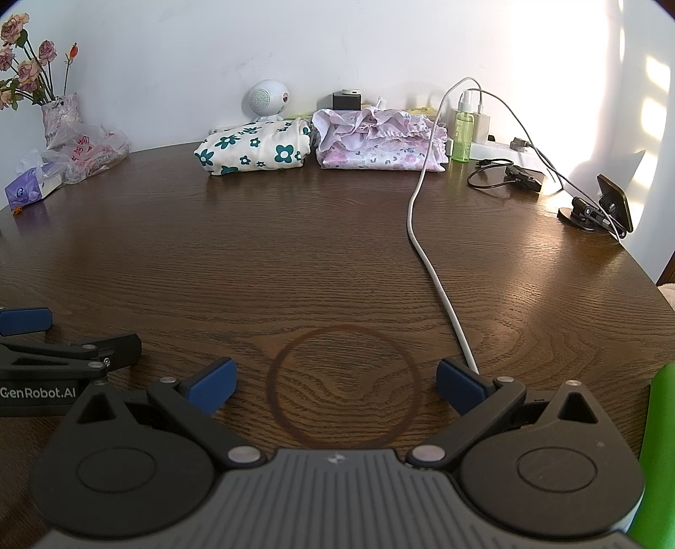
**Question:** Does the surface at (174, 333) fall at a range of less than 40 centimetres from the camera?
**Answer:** Yes.

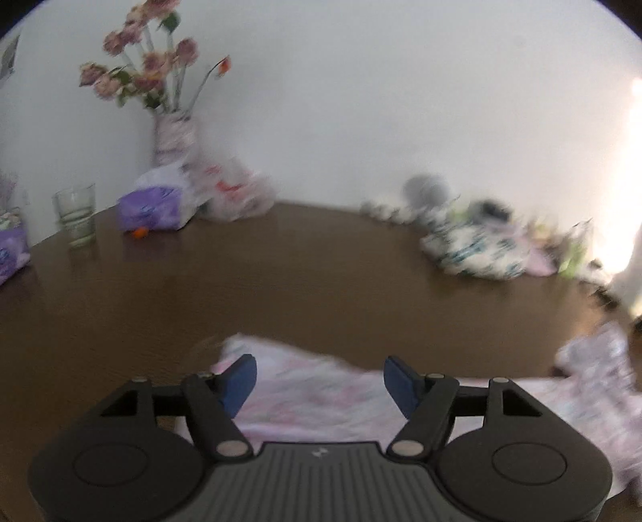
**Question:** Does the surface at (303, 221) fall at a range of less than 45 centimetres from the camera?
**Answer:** No.

